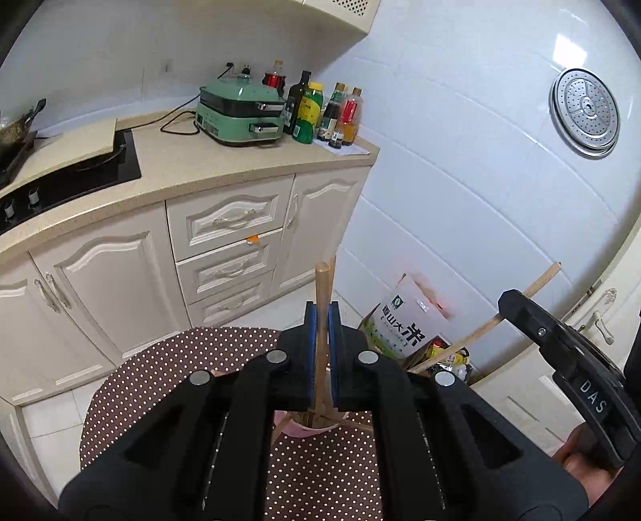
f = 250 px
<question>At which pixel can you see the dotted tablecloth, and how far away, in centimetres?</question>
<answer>160,373, 27 centimetres</answer>
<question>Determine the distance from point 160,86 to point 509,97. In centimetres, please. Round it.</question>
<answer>125</answer>
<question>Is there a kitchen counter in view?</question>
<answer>yes</answer>
